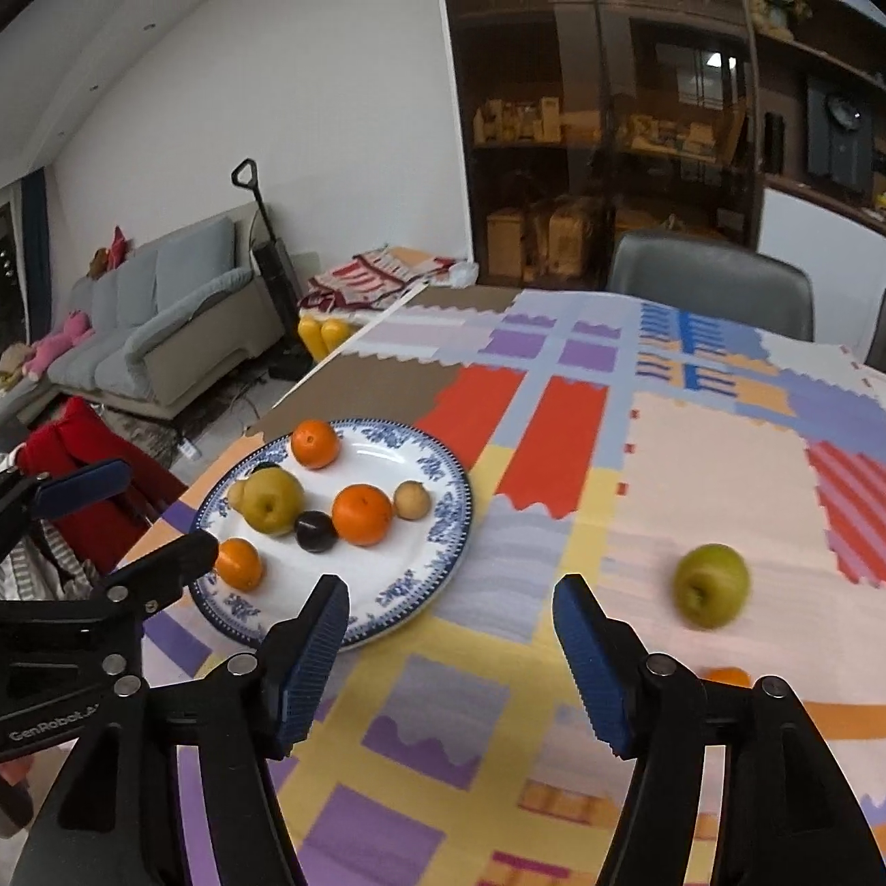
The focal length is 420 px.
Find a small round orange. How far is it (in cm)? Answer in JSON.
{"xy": [313, 444], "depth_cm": 32.1}
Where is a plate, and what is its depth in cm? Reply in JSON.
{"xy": [393, 576], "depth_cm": 25.3}
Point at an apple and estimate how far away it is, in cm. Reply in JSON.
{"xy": [711, 585], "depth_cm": 18.7}
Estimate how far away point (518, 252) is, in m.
1.220
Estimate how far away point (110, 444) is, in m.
0.399
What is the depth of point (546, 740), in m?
0.177
